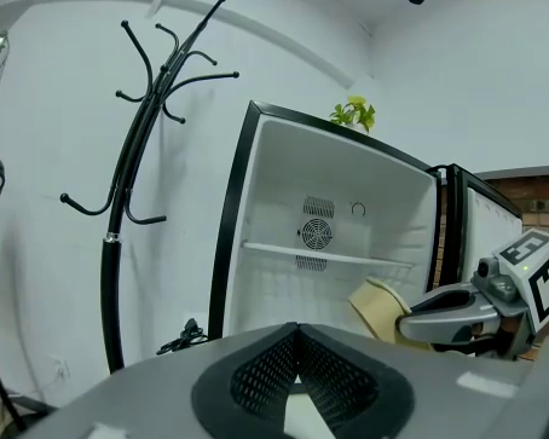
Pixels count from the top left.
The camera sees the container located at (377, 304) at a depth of 174 mm.
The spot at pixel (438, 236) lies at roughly 288 mm from the camera.
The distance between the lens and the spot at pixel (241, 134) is 260 mm.
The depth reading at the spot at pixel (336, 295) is 460 mm.
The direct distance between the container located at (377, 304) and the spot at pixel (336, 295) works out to 313 mm.
